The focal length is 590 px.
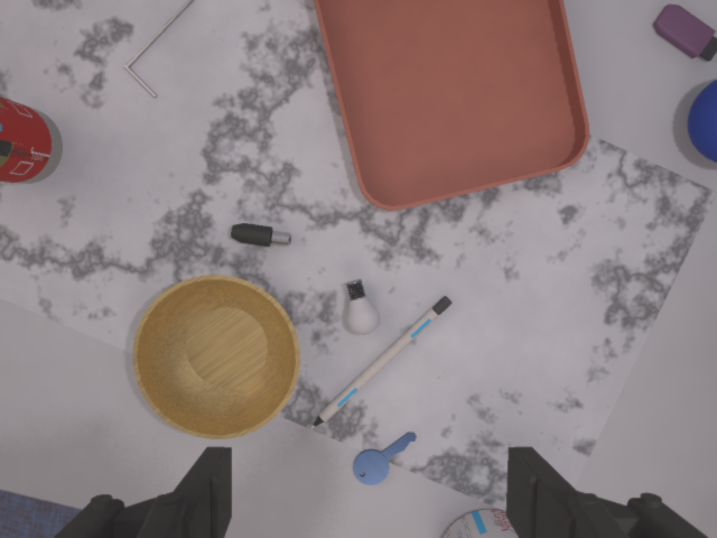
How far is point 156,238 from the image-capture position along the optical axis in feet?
1.332

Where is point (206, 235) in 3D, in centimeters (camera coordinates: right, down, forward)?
(-10.5, -2.3, 40.6)

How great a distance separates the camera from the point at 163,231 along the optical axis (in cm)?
40.6

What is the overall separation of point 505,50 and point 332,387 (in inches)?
10.17

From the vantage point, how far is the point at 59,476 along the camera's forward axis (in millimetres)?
420

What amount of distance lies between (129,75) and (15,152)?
9.2 cm

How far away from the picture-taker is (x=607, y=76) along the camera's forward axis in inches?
15.73

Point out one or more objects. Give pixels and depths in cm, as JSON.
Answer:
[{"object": "pen", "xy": [383, 360], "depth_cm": 40.7}, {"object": "tray", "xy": [453, 94], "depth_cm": 39.6}, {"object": "plug", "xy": [259, 234], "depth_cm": 39.3}, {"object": "bulb", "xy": [361, 309], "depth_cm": 39.1}, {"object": "bowl", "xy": [216, 356], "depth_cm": 40.9}, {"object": "hex key", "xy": [149, 44], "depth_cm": 39.2}]

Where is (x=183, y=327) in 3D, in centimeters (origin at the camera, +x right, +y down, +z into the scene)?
(-12.0, 4.0, 40.4)

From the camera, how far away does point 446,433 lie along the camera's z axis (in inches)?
16.51

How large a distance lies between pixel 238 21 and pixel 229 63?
28mm

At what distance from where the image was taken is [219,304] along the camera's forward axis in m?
0.404

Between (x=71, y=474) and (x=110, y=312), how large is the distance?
0.398ft

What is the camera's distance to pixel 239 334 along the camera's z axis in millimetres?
408

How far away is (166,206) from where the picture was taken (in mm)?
404
